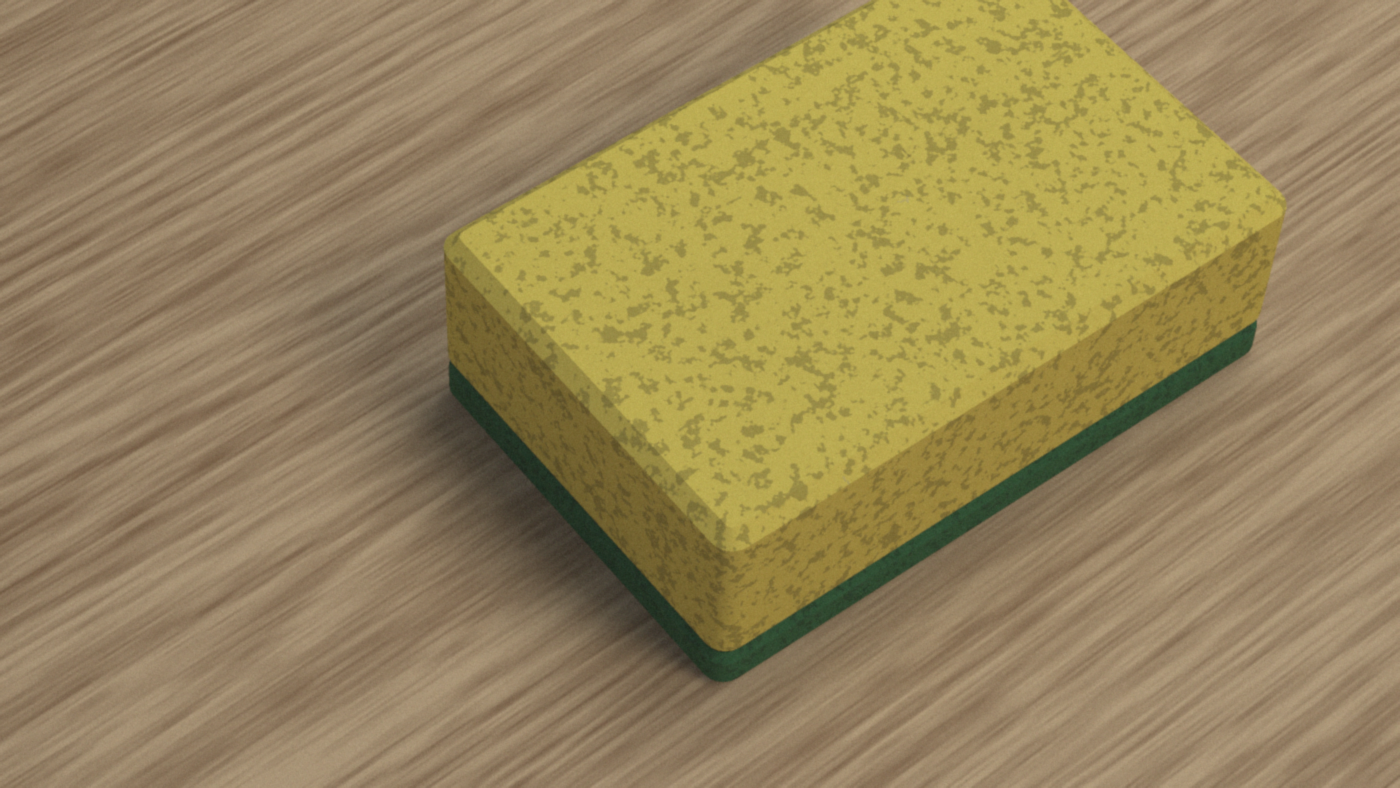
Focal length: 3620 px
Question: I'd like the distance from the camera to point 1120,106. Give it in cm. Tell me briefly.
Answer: From the viewpoint of this photo, point 1120,106 is 46.4 centimetres away.

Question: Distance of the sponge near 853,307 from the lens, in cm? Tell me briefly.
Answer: The range from the camera to the sponge near 853,307 is 44.2 centimetres.

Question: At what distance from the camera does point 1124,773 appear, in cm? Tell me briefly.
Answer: The range from the camera to point 1124,773 is 44.0 centimetres.

